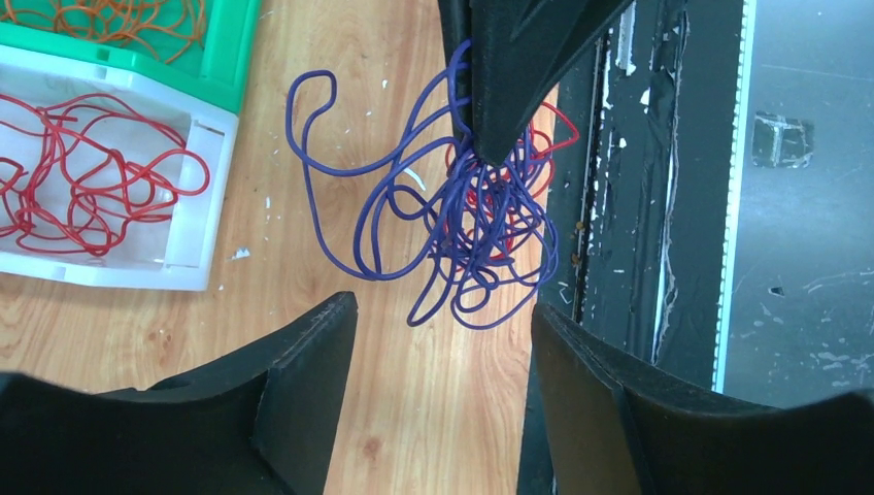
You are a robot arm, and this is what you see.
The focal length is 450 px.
TCP to the green plastic bin at x=207, y=72 along tool axis: 18.3 centimeters.
TCP to the white plastic bin at x=37, y=74 along tool axis: 14.6 centimeters.
the white plastic bin at x=37, y=74 left/right of gripper: Left.
the green plastic bin at x=207, y=72 sideways correction: 15.4 centimeters to the left.
